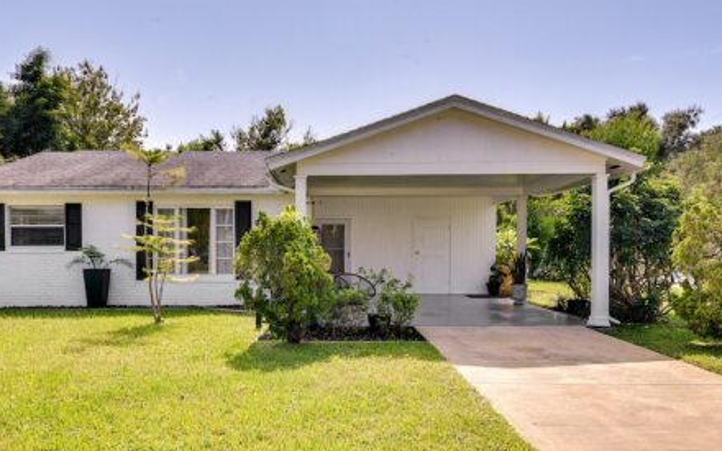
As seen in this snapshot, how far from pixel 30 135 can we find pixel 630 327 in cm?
2965

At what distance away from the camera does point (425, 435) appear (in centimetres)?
402

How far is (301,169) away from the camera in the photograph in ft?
30.7

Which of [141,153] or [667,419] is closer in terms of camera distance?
[667,419]

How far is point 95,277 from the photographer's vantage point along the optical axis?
11735 mm

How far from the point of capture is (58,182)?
1204 centimetres

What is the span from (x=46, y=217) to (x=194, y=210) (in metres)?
3.66

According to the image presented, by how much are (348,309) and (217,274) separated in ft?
16.2

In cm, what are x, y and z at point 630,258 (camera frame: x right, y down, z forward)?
(554, 70, 1079)

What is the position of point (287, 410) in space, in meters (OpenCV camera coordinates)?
(-0.67, 1.71, 4.54)

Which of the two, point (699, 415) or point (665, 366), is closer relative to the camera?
point (699, 415)

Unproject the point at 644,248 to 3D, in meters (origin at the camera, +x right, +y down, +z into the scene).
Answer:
(5.68, 0.49, 10.59)

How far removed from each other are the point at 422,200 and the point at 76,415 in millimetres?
12822

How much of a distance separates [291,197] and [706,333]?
8.70m

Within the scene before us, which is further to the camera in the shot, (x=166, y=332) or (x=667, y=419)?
(x=166, y=332)

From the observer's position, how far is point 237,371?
5.94 metres

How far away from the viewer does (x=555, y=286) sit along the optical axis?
1977cm

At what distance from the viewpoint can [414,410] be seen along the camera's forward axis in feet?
15.1

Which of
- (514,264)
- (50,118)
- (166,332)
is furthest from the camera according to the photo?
(50,118)

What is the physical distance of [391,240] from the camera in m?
16.0

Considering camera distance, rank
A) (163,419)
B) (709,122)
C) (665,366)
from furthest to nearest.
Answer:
(709,122) > (665,366) > (163,419)

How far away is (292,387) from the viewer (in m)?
5.27

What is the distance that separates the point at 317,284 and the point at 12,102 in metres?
28.0
